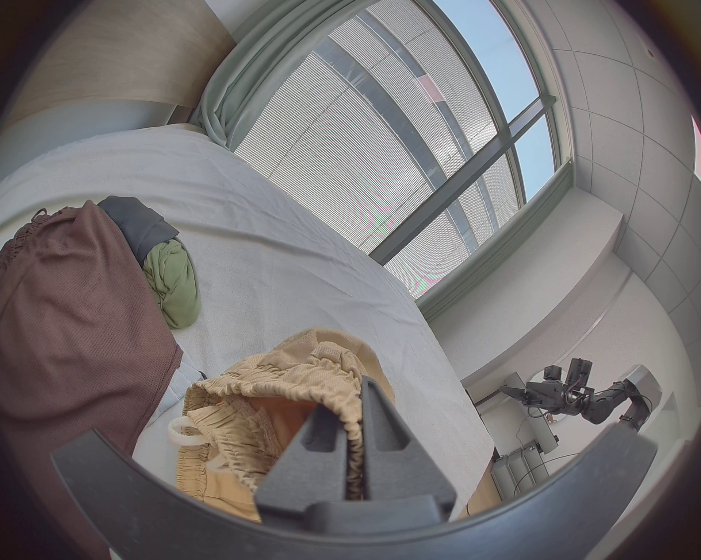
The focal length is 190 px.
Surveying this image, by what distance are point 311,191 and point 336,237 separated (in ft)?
1.201

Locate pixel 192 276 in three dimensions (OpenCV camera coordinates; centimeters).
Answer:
(-24.0, -0.6, 23.8)

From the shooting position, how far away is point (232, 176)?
0.616 meters

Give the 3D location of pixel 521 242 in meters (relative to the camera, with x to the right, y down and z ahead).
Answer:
(1.970, -0.425, 1.665)

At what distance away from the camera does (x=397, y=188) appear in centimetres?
128.2

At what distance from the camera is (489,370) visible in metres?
1.782

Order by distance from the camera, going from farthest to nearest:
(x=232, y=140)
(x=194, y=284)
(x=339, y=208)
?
(x=339, y=208) → (x=232, y=140) → (x=194, y=284)

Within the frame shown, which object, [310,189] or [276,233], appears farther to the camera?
[310,189]

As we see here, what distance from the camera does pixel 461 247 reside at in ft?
5.554

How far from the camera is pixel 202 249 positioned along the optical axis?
1.032 feet

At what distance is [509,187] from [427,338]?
1.706m

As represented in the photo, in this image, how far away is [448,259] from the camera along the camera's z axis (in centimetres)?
175.0

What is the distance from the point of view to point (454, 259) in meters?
1.765

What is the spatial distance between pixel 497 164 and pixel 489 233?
0.708 meters

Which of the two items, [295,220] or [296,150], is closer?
[295,220]

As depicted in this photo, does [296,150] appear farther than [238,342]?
Yes

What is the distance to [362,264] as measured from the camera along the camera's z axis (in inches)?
44.54

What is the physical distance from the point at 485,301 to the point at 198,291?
2.328 m

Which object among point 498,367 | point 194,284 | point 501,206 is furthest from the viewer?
point 498,367

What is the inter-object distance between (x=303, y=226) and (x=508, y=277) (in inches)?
84.81

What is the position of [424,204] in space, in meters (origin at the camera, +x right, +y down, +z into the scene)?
(0.611, -0.618, 1.422)

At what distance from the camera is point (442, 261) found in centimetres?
175.0

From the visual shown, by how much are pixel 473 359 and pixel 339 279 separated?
182.8 centimetres
